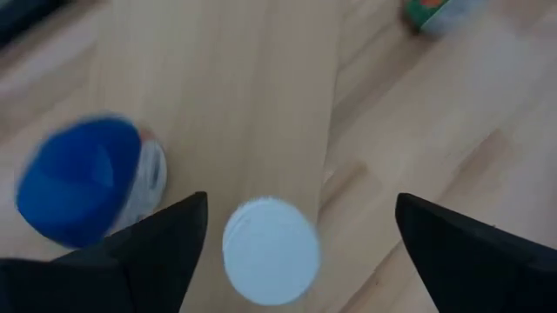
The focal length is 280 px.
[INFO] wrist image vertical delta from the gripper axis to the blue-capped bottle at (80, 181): Up by 0.4 centimeters
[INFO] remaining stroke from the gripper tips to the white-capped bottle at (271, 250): 0.8 centimeters
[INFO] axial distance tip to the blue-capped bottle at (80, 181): 1.6 centimeters
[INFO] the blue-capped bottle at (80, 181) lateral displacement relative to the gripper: Left by 9.9 centimeters
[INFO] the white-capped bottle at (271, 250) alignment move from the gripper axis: Left by 1.4 centimeters / down by 2.7 centimeters
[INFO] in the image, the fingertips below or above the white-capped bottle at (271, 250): Above
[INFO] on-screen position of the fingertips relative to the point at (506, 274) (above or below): Above
